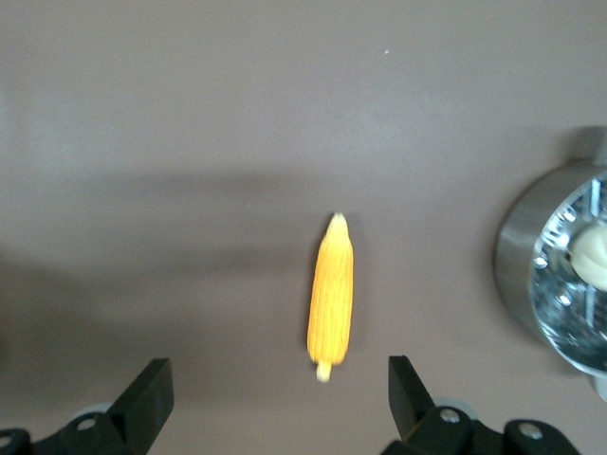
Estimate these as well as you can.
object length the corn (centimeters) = 21
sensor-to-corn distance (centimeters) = 42
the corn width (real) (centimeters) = 5
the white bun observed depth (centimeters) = 41
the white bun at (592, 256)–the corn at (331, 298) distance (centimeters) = 30
